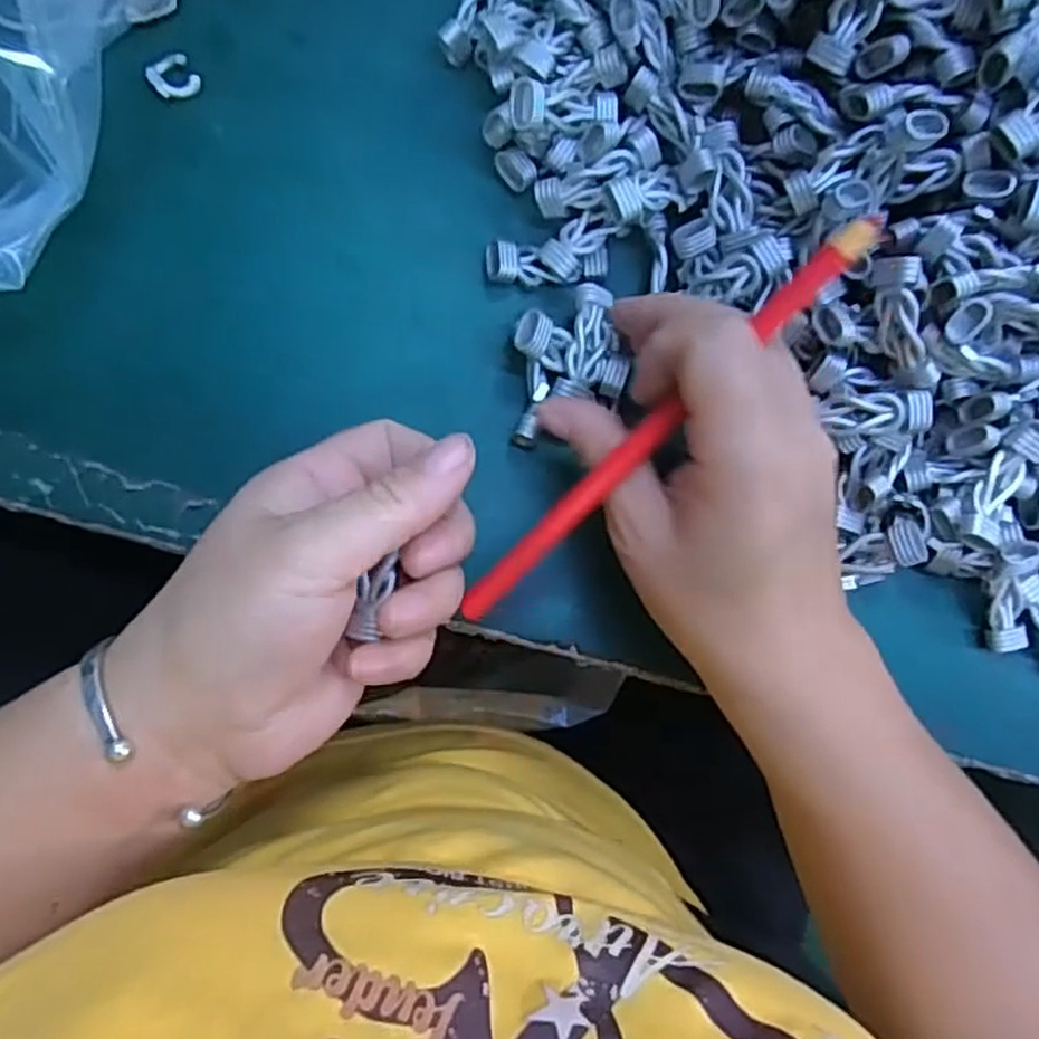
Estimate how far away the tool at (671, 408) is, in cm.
24.7
